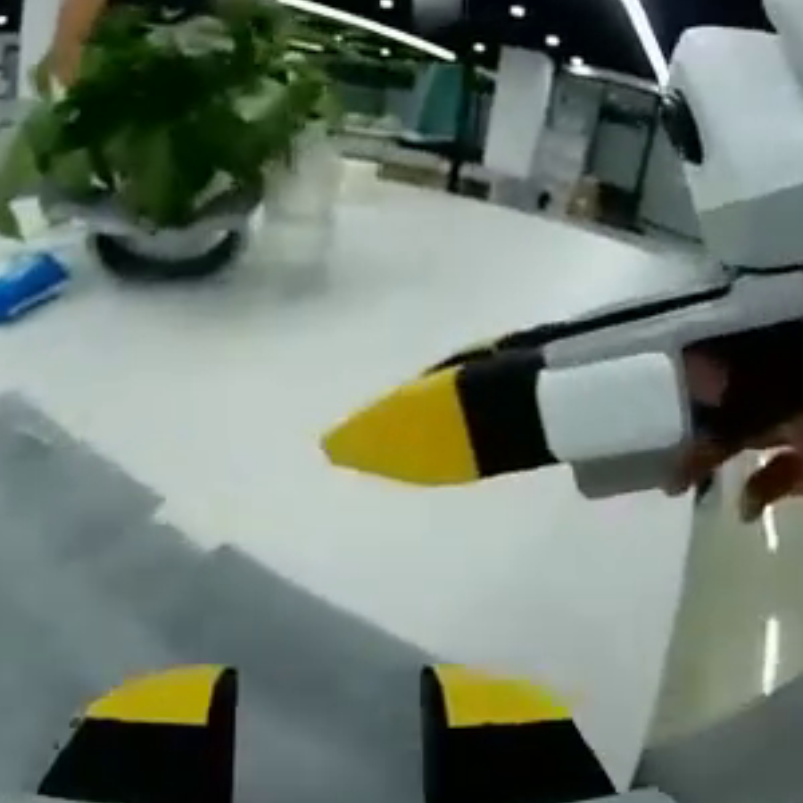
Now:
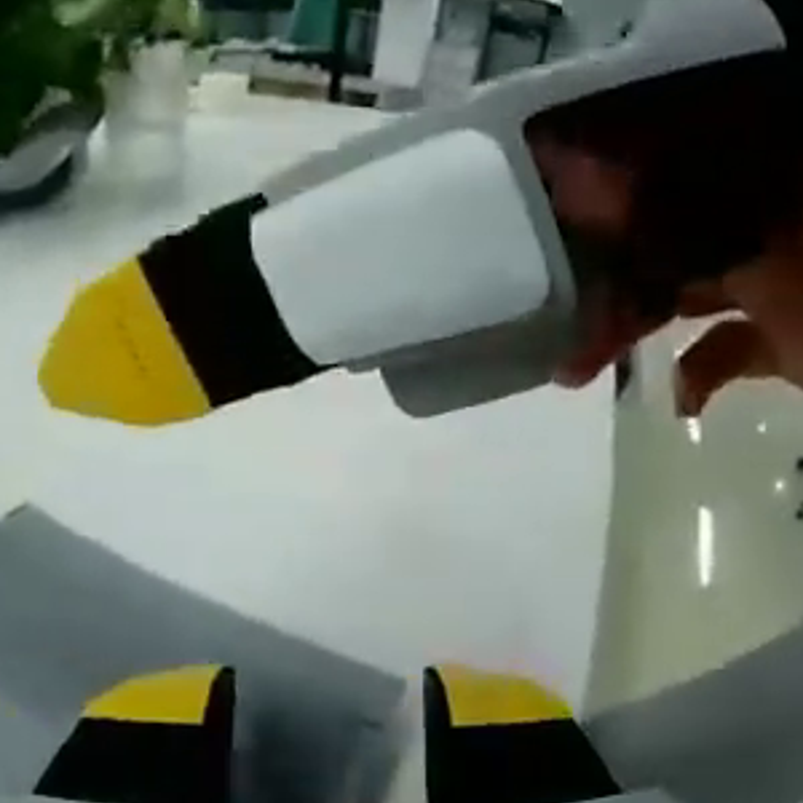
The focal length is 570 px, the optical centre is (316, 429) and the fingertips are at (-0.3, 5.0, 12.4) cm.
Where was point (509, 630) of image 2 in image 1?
[600, 666]
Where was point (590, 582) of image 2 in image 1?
[662, 631]
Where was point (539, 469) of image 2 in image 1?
[632, 545]
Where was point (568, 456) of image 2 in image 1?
[655, 536]
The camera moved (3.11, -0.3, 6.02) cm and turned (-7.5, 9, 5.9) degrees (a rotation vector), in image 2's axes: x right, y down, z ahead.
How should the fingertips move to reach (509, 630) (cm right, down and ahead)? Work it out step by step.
In image 1: (600, 666)
Lens distortion: too large to triangulate
Depth ≈ 16.8 cm
Right of the camera ≈ 6.2 cm
Down from the camera ≈ 6.5 cm
From the fingertips = (right, down, depth) - fingertips = (6.2, 6.5, 16.8) - (-0.3, 5.0, 12.4) = (6.5, 1.5, 4.4) cm
Between the fingers? no
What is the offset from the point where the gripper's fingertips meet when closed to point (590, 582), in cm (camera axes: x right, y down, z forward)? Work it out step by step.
In image 1: (662, 631)
Lens distortion: too large to triangulate
Depth ≈ 18.5 cm
Right of the camera ≈ 10.0 cm
Down from the camera ≈ 5.6 cm
From the fingertips = (right, down, depth) - fingertips = (10.0, 5.6, 18.5) - (-0.3, 5.0, 12.4) = (10.3, 0.6, 6.1) cm
Between the fingers? no
